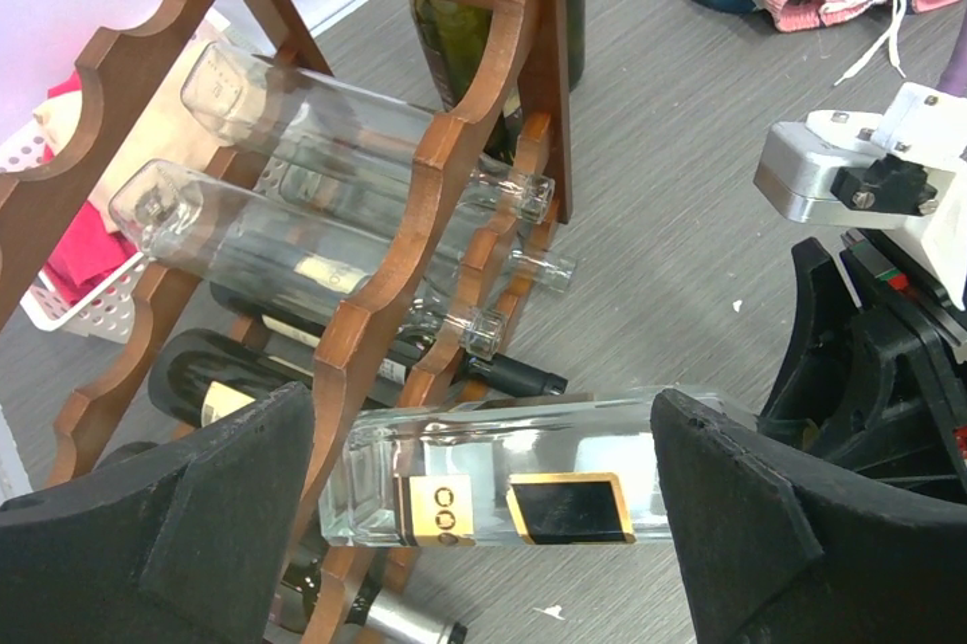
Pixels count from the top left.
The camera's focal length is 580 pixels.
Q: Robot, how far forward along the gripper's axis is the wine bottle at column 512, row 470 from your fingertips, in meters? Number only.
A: 0.036
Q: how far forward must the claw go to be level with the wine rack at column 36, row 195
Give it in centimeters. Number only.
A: 15.9
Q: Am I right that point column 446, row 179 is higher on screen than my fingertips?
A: Yes
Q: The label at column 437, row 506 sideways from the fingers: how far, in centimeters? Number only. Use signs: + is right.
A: -2.2
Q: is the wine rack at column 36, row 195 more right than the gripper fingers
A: No
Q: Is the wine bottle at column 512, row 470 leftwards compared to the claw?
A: No
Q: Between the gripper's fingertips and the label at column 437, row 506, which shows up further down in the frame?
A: The label at column 437, row 506
